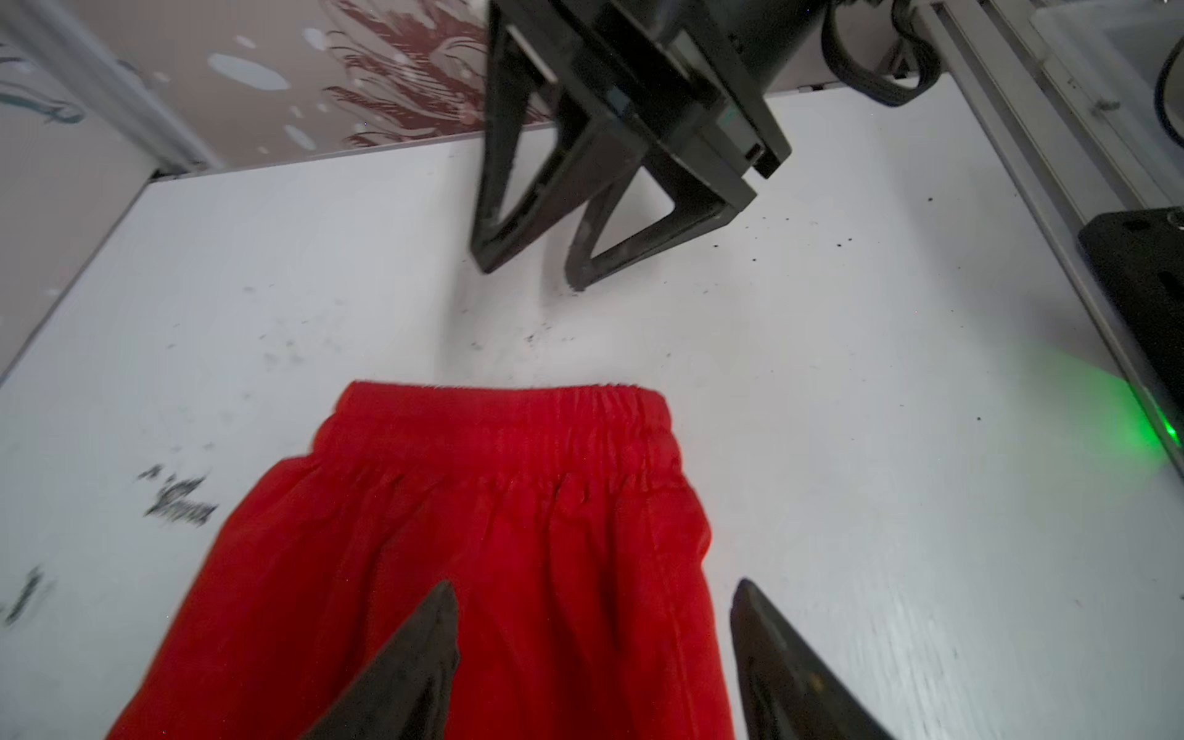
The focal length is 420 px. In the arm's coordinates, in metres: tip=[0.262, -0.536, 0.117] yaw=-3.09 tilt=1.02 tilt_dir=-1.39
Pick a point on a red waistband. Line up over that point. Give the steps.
Red waistband: pixel (598, 430)
Going straight down, the gripper lands at: (620, 610)
Error right in the image ~ -0.006 m
Error up in the image ~ 0.062 m
Image right, in the arm's axes = (cos(yaw), sin(yaw)) = (cos(-3.09), sin(-3.09)) = (-0.999, -0.052)
Image up, in the arm's axes = (-sin(yaw), cos(yaw)) = (0.052, -0.999)
Move = error right * image right + error up * image up = -0.006 * (-0.999, -0.052) + 0.062 * (0.052, -0.999) = (0.009, -0.062) m
Goal = tip + move = (0.262, -0.536) + (0.009, -0.062) = (0.271, -0.598) m
Distance to move = sqrt(0.009**2 + (-0.062)**2) = 0.063 m
Already lined up (within 0.02 m)? 0.063 >= 0.02, so no
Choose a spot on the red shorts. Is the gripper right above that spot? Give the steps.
Red shorts: pixel (524, 494)
Going straight down, the gripper lands at: (620, 610)
Error right in the image ~ -0.040 m
Error up in the image ~ 0.042 m
Image right, in the arm's axes = (cos(yaw), sin(yaw)) = (cos(-3.09), sin(-3.09)) = (-0.999, -0.052)
Image up, in the arm's axes = (-sin(yaw), cos(yaw)) = (0.052, -0.999)
Move = error right * image right + error up * image up = -0.040 * (-0.999, -0.052) + 0.042 * (0.052, -0.999) = (0.042, -0.040) m
Goal = tip + move = (0.262, -0.536) + (0.042, -0.040) = (0.304, -0.576) m
Distance to move = sqrt(0.042**2 + (-0.040)**2) = 0.058 m
Lined up (within 0.02 m)? 0.058 >= 0.02, so no
